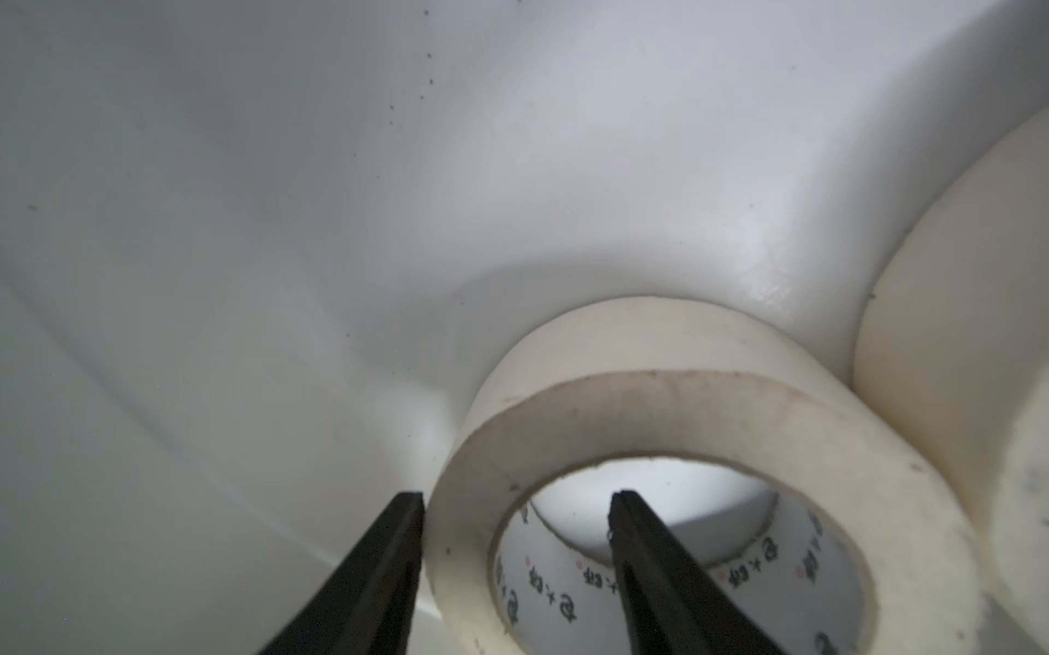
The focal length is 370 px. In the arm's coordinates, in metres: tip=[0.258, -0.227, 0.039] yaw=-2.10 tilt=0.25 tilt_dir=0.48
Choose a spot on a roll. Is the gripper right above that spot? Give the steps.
Roll: pixel (952, 346)
Going straight down, the gripper lands at: (517, 515)
Gap right in the picture ≈ 0.078 m
Gap up in the picture ≈ 0.051 m
Picture right, in the arm's axes = (cos(yaw), sin(yaw)) = (cos(-2.10), sin(-2.10)) = (-0.505, -0.863)
Picture up, in the arm's axes = (-sin(yaw), cos(yaw)) = (0.863, -0.505)
Move = gap right × picture right + gap up × picture up = 0.078 × (-0.505, -0.863) + 0.051 × (0.863, -0.505) = (0.005, -0.093) m
New position = tip + move = (0.258, -0.227) + (0.005, -0.093) = (0.263, -0.320) m
Distance to move = √(0.005² + (-0.093)²) = 0.093 m
Lined up (within 0.02 m)? 0.093 ≥ 0.02, so no
